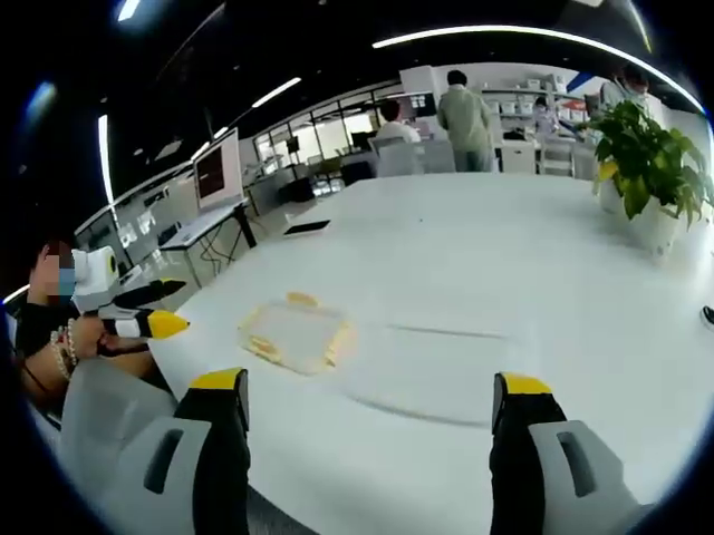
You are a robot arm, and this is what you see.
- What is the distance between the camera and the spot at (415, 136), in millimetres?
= 2076
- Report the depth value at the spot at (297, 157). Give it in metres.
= 5.251
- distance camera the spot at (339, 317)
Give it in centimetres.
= 33.1
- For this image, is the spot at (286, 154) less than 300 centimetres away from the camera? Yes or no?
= No.
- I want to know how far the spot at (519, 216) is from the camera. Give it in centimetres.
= 47.7
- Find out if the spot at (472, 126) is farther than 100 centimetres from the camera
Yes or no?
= Yes.
